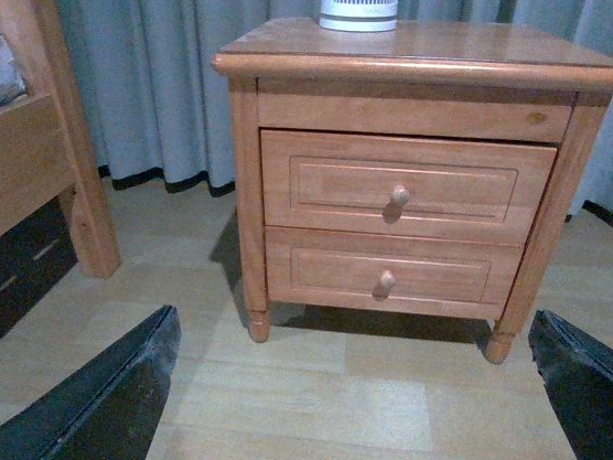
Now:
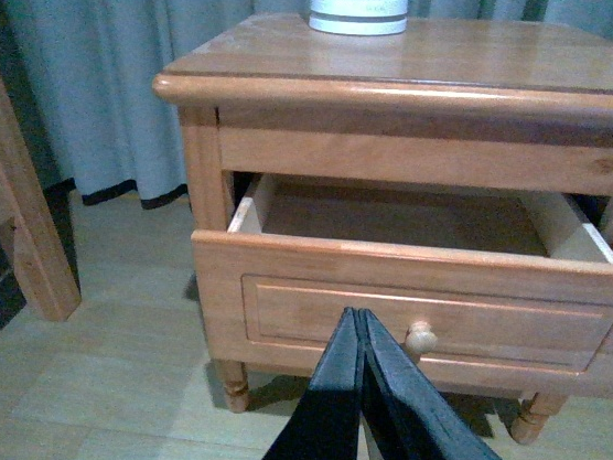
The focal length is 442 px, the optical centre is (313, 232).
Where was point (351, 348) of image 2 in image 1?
on the gripper
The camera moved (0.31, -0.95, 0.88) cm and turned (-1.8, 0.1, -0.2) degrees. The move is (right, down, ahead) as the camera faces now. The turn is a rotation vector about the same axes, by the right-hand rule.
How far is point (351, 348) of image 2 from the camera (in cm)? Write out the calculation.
In image 1: it moves with the camera, so can't triangulate
Estimated depth: about 8.3 cm
